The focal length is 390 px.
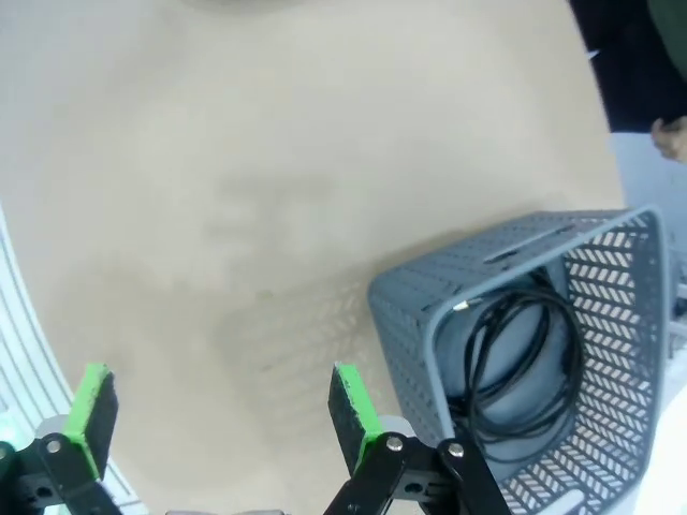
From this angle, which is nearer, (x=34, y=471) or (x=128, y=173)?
(x=34, y=471)

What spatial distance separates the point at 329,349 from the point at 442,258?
115mm

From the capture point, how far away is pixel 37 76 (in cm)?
20.9

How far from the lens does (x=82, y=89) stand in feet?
0.741

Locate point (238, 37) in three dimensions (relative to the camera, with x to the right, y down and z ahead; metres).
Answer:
(-0.073, -0.172, 0.248)

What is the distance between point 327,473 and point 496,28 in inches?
15.94

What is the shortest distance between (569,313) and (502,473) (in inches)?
6.38

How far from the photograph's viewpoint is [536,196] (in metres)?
0.259

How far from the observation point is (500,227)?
0.258 m

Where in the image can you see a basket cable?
[526,365]

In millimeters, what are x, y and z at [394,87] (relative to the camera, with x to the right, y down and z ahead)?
(43, -138, 272)

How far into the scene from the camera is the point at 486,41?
0.252m

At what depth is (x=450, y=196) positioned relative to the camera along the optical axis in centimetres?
27.3

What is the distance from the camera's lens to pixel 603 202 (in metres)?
0.247

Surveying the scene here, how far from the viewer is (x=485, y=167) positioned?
10.43 inches

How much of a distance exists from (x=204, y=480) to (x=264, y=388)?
11.0 centimetres

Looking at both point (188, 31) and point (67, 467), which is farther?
point (188, 31)

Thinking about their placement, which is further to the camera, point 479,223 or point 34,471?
point 479,223
